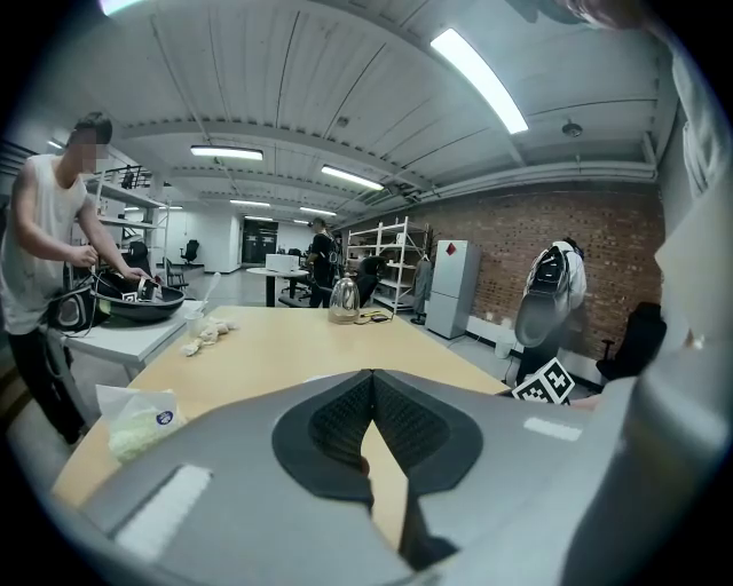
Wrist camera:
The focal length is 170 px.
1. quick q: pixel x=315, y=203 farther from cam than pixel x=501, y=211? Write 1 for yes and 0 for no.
1
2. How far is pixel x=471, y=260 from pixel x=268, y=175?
Straight line: 4.6 metres.
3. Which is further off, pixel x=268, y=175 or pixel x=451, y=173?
Pixel x=268, y=175, by depth.
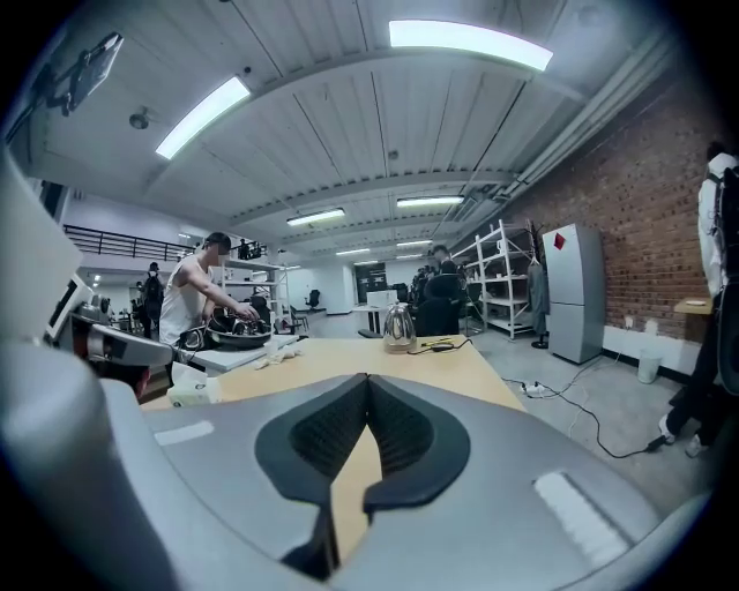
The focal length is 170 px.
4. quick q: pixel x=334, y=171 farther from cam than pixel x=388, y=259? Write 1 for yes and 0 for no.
0
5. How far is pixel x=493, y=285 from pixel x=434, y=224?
Straight line: 2.2 metres.
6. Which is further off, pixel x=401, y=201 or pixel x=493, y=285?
Pixel x=493, y=285, by depth.
